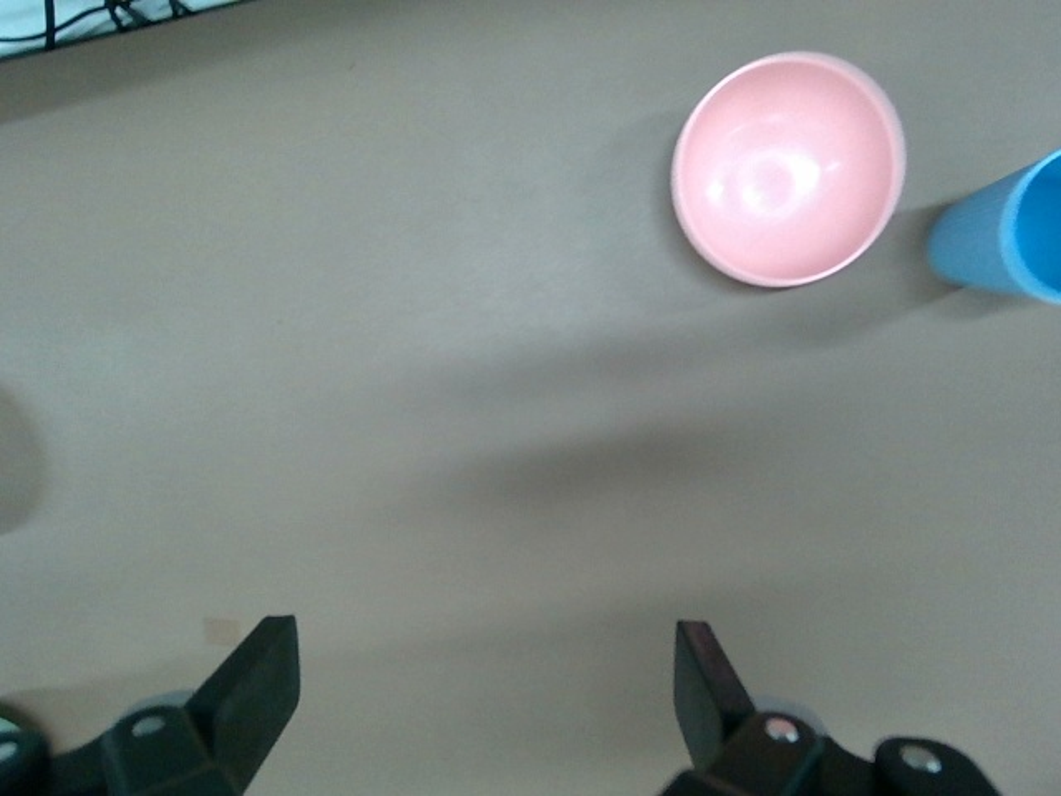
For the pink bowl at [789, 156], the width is 14.0 centimetres.
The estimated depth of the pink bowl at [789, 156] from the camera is 42.3 centimetres.
